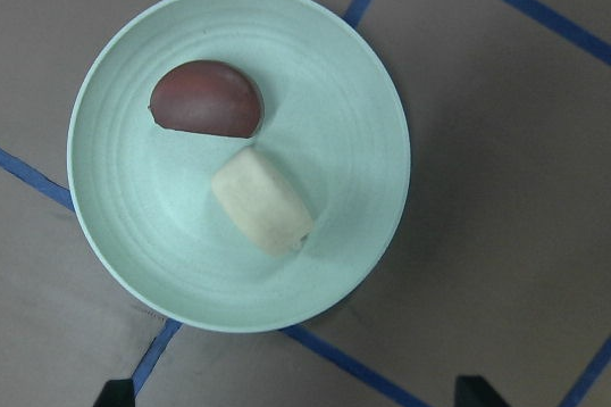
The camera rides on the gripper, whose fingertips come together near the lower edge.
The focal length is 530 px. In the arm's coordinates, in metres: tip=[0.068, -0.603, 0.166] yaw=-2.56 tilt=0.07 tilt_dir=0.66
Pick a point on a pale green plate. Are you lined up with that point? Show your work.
Pale green plate: pixel (158, 229)
Spot straight below the gripper: (288, 263)
Gap right in the image ≈ -0.082 m
Gap up in the image ≈ 0.021 m
Image right, in the arm's axes = (cos(yaw), sin(yaw)) = (cos(-2.56), sin(-2.56)) = (-0.836, -0.549)
Image up, in the arm's axes = (-sin(yaw), cos(yaw)) = (0.549, -0.836)
Move = gap right × image right + gap up × image up = -0.082 × (-0.836, -0.549) + 0.021 × (0.549, -0.836) = (0.080, 0.027) m
Target = tip + move = (0.068, -0.603) + (0.080, 0.027) = (0.148, -0.576) m
Length of the move = √(0.080² + 0.027²) = 0.084 m
Lined up (within 0.02 m)? 0.084 ≥ 0.02, so no
